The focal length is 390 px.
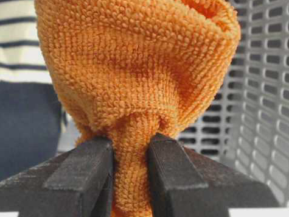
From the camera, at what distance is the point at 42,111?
1.226 ft

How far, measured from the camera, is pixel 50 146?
37.6 cm

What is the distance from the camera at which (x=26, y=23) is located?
0.370m

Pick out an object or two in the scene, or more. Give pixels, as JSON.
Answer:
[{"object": "orange cloth", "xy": [134, 68]}]

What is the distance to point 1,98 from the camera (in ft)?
1.214
